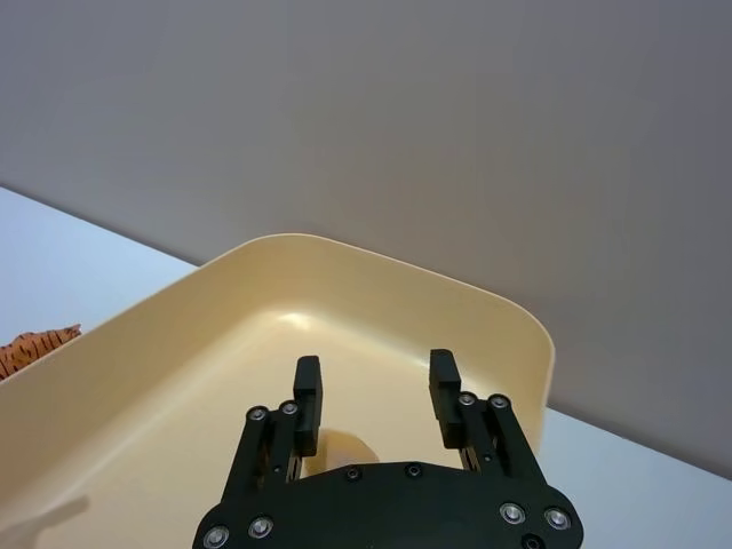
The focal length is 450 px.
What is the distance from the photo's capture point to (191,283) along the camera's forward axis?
32.6 cm

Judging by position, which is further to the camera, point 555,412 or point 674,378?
point 555,412

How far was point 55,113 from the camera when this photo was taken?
464 millimetres

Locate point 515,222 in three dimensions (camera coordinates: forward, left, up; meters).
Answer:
(0.310, -0.101, 0.036)

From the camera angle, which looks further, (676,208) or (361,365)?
(361,365)

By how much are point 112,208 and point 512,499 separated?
52.0 cm

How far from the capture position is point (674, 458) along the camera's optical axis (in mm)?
329

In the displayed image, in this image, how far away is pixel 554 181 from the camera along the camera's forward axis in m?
0.287

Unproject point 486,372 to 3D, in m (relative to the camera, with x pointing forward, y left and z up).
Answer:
(0.350, -0.092, -0.076)

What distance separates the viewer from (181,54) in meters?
0.365

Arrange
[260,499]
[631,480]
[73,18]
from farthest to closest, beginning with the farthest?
[73,18] → [631,480] → [260,499]

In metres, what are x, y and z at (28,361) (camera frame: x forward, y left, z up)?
(0.293, 0.225, -0.058)

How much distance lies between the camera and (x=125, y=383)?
296mm

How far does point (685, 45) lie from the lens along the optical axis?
23.0 centimetres

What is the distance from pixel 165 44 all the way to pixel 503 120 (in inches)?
11.10

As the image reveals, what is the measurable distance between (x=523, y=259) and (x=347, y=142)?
6.11 inches

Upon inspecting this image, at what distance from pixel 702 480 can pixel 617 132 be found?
0.829ft

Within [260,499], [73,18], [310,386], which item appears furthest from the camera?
[73,18]

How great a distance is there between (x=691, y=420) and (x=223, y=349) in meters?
0.354

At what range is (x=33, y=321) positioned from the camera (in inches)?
15.17

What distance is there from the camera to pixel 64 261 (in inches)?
17.86

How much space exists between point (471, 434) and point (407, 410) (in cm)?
20.5
